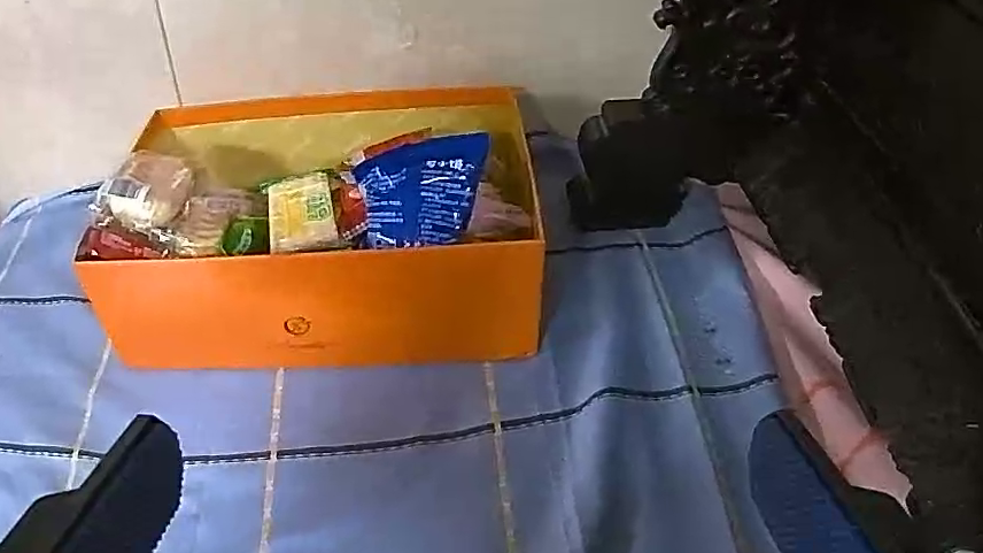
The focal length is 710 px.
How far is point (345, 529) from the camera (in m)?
0.401
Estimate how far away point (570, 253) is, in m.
0.592
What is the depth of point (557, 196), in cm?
63.6
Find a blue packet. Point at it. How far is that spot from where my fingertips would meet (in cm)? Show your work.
Where the fingertips would meet: pixel (475, 412), depth ≈ 12.9 cm
Blue packet: pixel (416, 186), depth ≈ 45.1 cm
Ahead = object depth − fingertip depth = 45.1 − 12.9 = 32.2 cm
Right of the fingertips ≈ -3.5 cm
Down from the fingertips ≈ -5.5 cm
Distance = √(ahead² + right² + down²) = √(32.2² + (-3.5)² + (-5.5)²) = 32.9 cm
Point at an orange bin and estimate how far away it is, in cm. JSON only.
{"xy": [466, 300], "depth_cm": 46.7}
